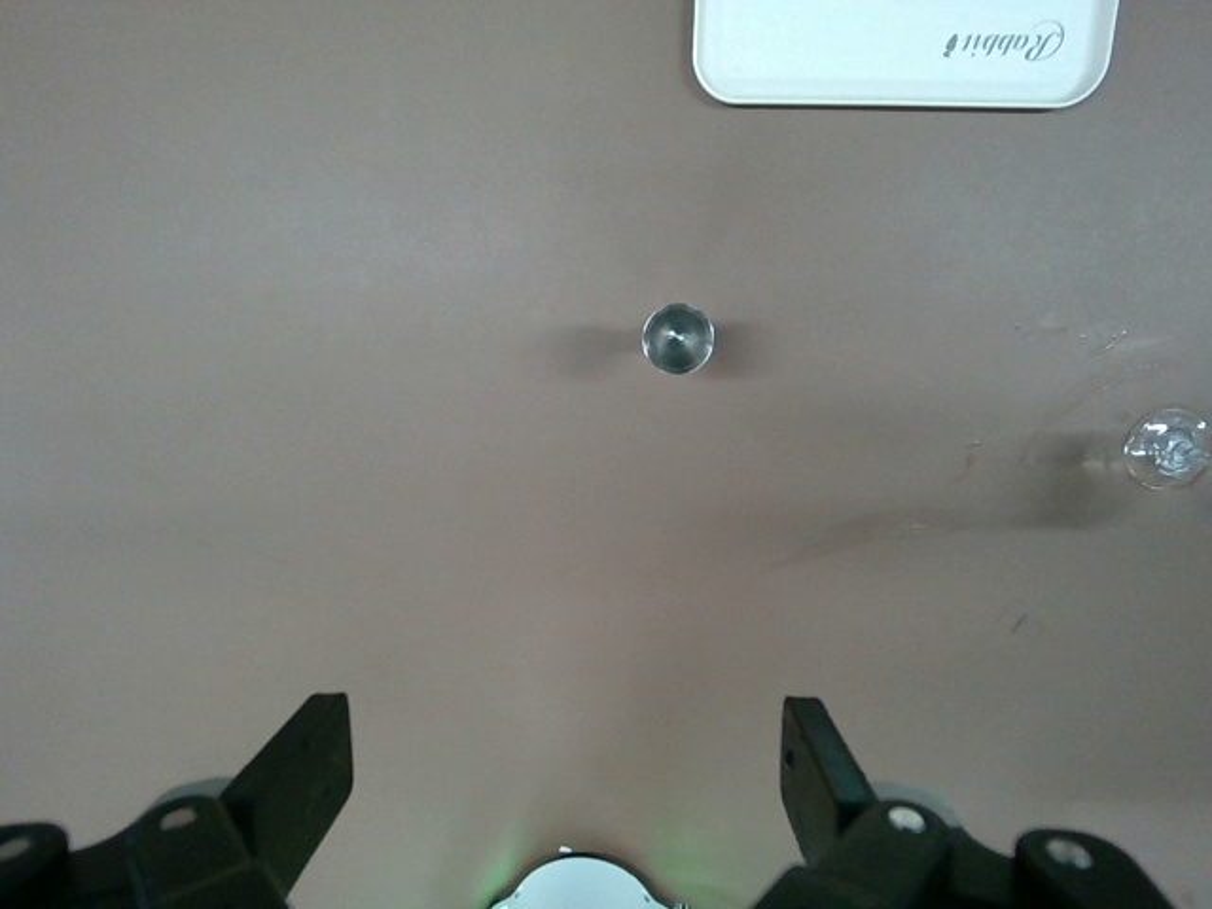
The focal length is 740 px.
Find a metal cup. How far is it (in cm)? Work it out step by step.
Position in the image: (678, 336)
Edges: (677, 303), (677, 374)
Size in pixels = 374 − 303 = 71 px
Actual size ≈ 4.9 cm
Distance = focal length × actual size ÷ size in pixels = 740 × 4.9 ÷ 71 = 51.1 cm
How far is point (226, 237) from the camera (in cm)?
60.2
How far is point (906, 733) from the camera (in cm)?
66.8
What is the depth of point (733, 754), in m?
0.68
